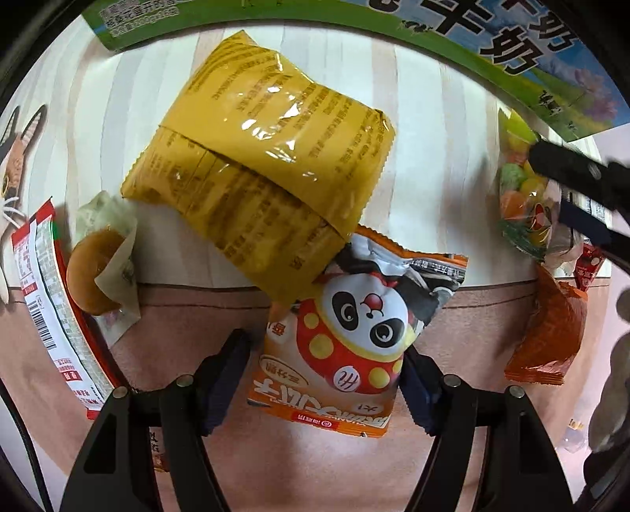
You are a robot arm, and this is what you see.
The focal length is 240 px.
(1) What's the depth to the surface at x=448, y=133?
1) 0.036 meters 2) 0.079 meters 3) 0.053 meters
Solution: 2
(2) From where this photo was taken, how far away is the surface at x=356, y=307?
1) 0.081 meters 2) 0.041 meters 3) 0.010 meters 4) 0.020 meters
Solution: 1
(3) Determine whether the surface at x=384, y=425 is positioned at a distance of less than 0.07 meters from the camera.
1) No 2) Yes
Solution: 1
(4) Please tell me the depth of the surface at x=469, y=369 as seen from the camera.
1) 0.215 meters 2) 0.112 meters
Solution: 2
